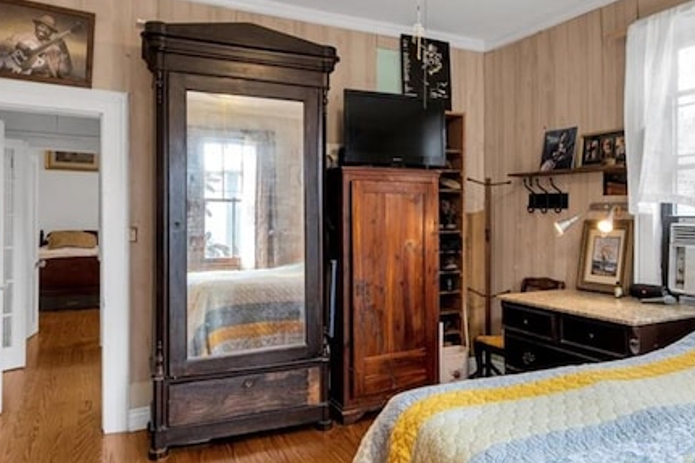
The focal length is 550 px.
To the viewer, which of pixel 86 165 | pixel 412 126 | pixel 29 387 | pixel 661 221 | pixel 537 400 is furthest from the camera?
pixel 86 165

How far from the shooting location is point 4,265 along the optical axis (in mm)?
4562

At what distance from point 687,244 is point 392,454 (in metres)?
2.34

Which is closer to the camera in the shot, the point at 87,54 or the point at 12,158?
the point at 87,54

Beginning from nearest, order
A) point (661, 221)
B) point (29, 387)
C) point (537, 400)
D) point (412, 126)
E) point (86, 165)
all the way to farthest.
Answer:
point (537, 400) < point (661, 221) < point (412, 126) < point (29, 387) < point (86, 165)

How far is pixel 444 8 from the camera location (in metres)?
3.76

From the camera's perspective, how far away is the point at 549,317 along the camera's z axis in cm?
298

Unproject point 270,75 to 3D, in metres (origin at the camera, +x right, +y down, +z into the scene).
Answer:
(-0.44, -0.90, 3.23)

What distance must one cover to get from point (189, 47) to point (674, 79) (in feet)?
8.70

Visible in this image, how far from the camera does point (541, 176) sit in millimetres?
3821

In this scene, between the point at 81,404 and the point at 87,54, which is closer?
the point at 87,54

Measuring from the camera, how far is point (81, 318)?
24.2 ft

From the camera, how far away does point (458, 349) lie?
3.99 m

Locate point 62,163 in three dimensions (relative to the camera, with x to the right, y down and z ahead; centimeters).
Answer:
(-465, -110, 948)

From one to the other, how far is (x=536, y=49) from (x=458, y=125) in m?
0.77

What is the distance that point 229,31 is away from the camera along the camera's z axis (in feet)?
10.3

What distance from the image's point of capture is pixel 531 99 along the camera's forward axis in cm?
398

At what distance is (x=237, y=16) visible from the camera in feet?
12.2

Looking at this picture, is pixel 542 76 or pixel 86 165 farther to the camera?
pixel 86 165

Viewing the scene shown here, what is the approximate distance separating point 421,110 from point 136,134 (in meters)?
1.82

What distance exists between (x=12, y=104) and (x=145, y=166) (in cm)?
75

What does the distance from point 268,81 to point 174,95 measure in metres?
0.52

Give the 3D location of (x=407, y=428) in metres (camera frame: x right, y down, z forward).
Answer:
(0.16, 0.51, 1.42)
